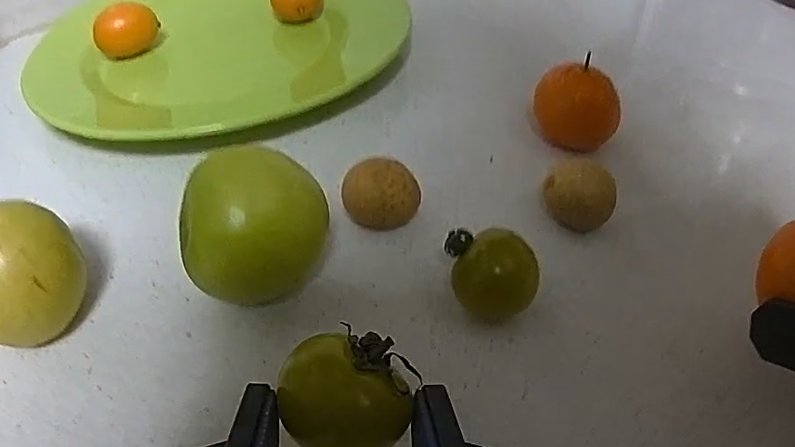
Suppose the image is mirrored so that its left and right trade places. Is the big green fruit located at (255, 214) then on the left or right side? right
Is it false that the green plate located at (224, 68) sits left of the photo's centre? no
